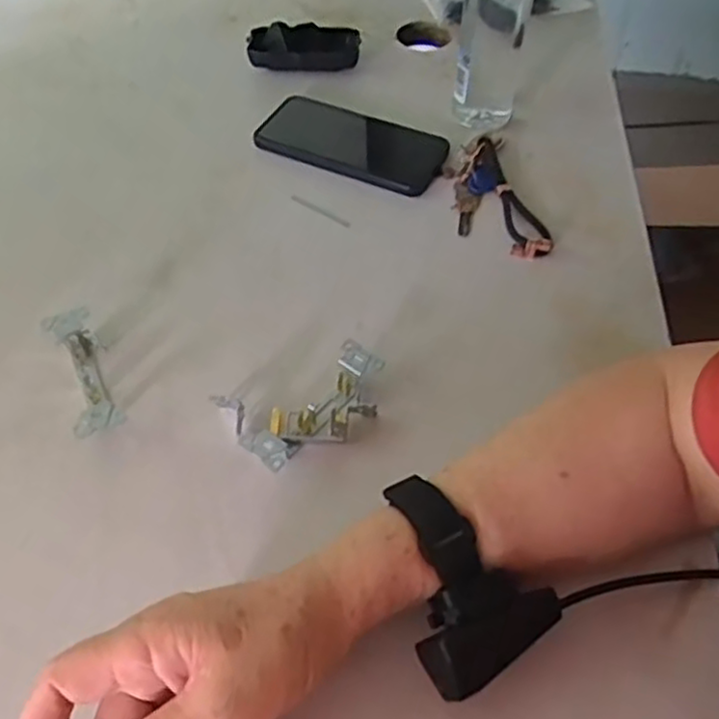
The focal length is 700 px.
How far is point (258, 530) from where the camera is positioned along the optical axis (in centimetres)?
41.2

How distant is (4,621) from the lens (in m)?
0.386

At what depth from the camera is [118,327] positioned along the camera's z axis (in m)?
0.509

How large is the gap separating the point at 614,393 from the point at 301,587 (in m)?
0.197

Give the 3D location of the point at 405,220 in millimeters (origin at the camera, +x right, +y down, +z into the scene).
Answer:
(38, -116, 582)

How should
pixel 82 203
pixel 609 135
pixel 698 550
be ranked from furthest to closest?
pixel 609 135 → pixel 82 203 → pixel 698 550

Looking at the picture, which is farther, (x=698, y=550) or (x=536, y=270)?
(x=536, y=270)

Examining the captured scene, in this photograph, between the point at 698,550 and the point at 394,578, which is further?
the point at 698,550

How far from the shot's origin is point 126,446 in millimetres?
448

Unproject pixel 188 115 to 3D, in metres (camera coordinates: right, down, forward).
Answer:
(-0.167, -0.239, 0.682)

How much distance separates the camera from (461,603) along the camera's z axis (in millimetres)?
332

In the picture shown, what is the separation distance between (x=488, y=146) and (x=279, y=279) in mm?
235

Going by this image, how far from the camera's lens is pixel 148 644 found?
0.299 meters

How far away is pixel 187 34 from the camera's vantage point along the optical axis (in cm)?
76.9

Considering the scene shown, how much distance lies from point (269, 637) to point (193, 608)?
0.037 m

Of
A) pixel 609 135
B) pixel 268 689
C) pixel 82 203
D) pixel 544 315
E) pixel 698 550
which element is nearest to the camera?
pixel 268 689

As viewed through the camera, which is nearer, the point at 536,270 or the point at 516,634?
the point at 516,634

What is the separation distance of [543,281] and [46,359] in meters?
0.367

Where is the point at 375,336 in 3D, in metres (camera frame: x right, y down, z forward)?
(0.012, -0.017, 0.517)

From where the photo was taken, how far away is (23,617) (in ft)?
1.270

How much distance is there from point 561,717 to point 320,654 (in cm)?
13.6

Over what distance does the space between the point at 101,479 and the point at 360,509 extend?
0.537 feet

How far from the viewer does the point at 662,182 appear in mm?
1217
